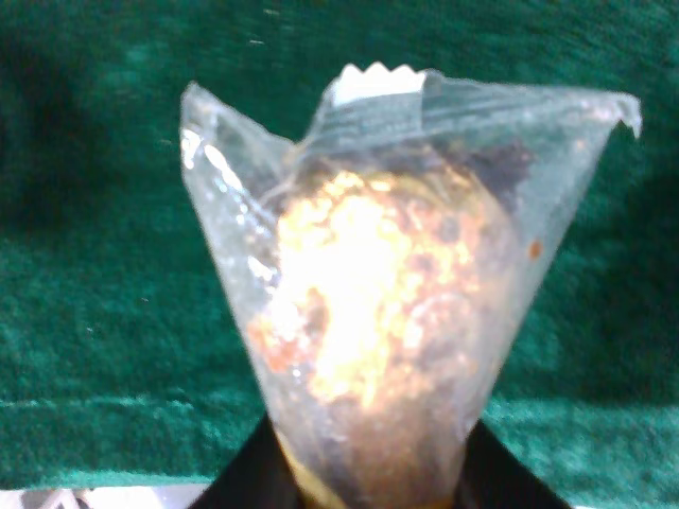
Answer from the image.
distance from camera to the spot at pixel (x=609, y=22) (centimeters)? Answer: 19
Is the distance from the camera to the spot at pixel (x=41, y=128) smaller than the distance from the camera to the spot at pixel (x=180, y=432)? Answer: yes
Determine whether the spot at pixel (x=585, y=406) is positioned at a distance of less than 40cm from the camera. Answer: yes
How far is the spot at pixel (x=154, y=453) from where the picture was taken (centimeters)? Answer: 31
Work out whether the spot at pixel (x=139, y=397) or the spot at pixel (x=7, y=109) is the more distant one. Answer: spot at pixel (x=139, y=397)
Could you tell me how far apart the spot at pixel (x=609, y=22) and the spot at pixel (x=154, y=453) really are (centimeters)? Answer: 26
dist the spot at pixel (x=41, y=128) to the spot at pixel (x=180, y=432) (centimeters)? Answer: 15
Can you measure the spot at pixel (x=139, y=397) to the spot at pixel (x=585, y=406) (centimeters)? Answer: 19
